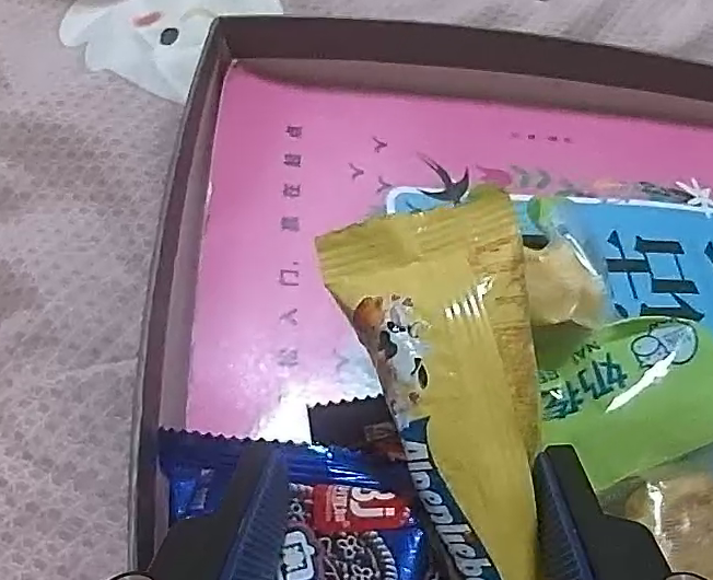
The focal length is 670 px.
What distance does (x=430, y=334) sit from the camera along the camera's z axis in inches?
4.64

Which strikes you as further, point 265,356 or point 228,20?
point 228,20

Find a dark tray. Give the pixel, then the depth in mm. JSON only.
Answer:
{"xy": [179, 240], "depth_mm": 177}

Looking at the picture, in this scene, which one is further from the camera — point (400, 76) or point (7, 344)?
point (400, 76)

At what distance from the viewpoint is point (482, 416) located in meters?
0.112

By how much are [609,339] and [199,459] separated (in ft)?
0.349

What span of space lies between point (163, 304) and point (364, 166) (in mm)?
90

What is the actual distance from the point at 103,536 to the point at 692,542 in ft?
0.451

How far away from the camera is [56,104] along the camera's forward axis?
20.2 cm

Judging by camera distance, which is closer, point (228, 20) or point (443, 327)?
point (443, 327)

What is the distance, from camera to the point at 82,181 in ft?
0.640

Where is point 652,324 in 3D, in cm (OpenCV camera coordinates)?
(7.8, 0.9, 16.6)

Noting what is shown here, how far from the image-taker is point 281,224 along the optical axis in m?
0.203

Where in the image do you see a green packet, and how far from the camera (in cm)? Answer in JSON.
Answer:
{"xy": [639, 393], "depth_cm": 15.6}

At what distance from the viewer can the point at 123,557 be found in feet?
0.475

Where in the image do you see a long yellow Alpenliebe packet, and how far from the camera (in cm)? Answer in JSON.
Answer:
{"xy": [464, 404], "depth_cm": 11.3}

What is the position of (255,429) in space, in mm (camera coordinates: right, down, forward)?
(-26, 35, 167)

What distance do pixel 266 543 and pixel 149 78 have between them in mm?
179

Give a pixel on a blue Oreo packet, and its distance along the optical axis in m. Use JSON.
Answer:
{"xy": [322, 568], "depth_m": 0.118}

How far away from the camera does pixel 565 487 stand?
0.099 meters

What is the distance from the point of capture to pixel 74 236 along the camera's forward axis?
0.614ft
